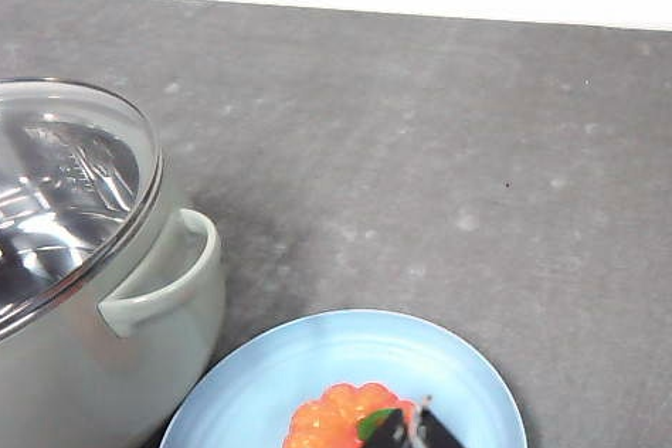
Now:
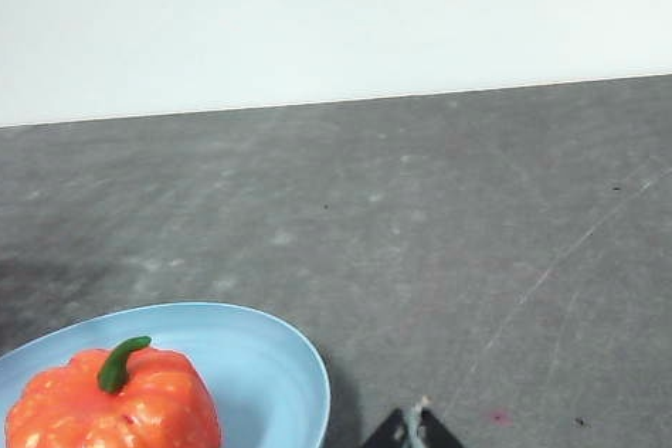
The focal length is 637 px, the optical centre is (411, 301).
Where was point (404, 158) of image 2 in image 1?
[589, 128]
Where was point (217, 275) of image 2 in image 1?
[409, 259]
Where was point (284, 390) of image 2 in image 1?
[478, 419]
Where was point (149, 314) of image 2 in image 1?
[363, 316]
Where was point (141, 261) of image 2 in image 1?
[338, 226]
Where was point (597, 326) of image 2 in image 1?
out of view
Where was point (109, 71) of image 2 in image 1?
out of view
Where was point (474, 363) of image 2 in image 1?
[647, 424]
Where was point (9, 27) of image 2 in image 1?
out of view
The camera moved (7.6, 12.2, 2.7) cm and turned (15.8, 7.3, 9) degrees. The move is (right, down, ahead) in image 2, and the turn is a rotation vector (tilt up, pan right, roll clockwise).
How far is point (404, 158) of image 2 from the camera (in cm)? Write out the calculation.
Match in image 1: (589, 128)
Lens distortion: small
With the camera's turn undone = (589, 128) rotated by (-15.8, -7.3, -9) degrees = (485, 292)
Disparity in y = 292 − 158 = 134 px
Pixels from centre = 292 − 301 = -9 px
Depth = (focal length × move down − pixels from centre × move ahead) ÷ disparity = (637 × 12.2 − (-9) × 2.7) ÷ 134 = (7771.4 − (-24.3)) ÷ 134 = 7795.7 ÷ 134 = 58.2 cm
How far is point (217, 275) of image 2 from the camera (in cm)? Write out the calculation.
Match in image 1: (409, 259)
Lens distortion: small
With the camera's turn undone = (409, 259) rotated by (-15.8, -7.3, -9) degrees = (334, 444)
Disparity in y = 444 − 275 = 169 px
Pixels from centre = 444 − 301 = 143 px
Depth = (focal length × move down − pixels from centre × move ahead) ÷ disparity = (637 × 12.2 − 143 × 2.7) ÷ 169 = (7771.4 − 386.1) ÷ 169 = 7385.3 ÷ 169 = 43.7 cm
